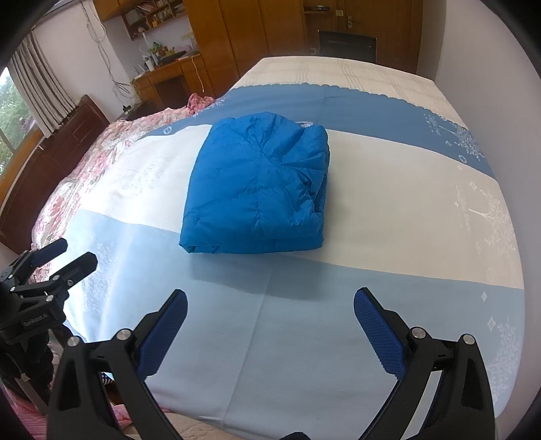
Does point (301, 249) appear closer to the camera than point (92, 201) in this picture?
Yes.
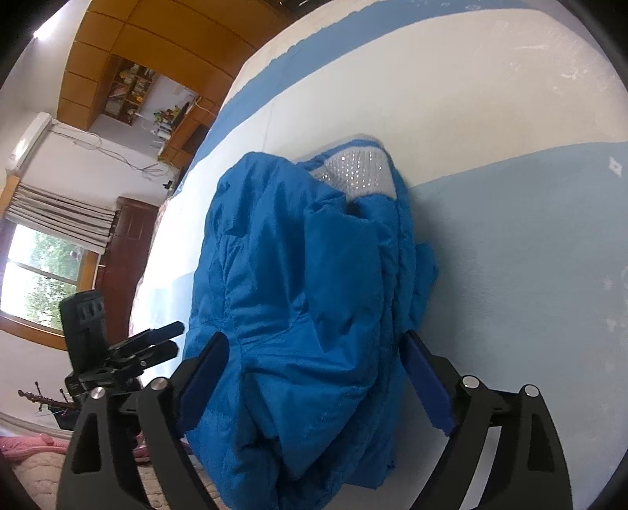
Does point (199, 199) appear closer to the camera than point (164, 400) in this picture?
No.
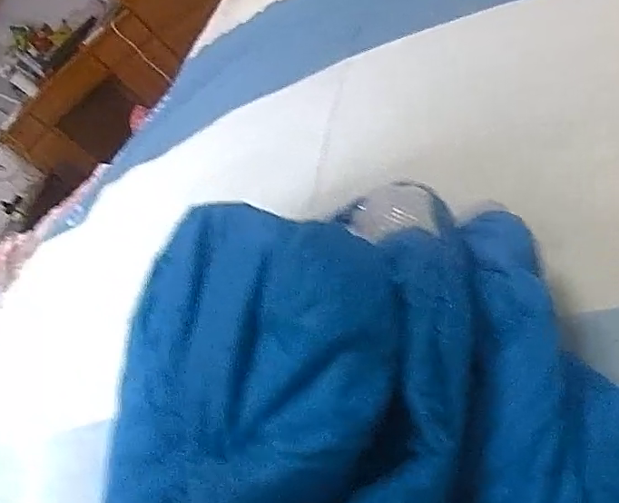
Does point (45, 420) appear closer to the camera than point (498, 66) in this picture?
No.
